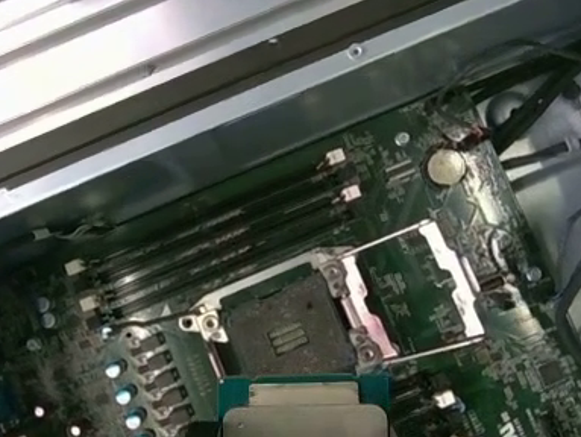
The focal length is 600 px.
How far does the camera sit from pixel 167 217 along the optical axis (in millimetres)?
325

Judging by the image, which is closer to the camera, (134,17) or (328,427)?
(328,427)

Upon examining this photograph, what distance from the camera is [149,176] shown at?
0.863 ft

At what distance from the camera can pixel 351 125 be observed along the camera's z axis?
0.329 meters

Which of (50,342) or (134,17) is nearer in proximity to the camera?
(50,342)

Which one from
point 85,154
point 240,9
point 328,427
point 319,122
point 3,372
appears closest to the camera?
point 328,427

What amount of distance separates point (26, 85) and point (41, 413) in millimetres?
190

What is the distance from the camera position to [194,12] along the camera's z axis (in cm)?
35.9

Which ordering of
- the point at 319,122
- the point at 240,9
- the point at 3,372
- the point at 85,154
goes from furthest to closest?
the point at 240,9 > the point at 3,372 > the point at 319,122 > the point at 85,154

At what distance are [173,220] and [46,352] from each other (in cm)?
9.9

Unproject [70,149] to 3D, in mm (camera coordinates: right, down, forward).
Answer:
(-66, -21, 178)

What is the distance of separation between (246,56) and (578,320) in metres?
0.257

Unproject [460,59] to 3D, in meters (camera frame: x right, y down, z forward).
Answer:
(0.079, -0.074, 0.284)

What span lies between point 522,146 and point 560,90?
0.036 metres

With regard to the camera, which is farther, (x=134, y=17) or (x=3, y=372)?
(x=134, y=17)

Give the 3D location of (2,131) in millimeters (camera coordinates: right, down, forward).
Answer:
(-173, -52, 354)

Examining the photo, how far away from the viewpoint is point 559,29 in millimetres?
314

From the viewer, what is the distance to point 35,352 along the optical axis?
320 mm

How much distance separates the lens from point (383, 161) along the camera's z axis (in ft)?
1.083

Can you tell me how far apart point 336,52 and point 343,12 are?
0.012 metres

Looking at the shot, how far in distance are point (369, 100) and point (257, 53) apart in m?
0.125

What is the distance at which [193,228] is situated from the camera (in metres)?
0.325

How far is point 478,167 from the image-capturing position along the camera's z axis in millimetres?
330
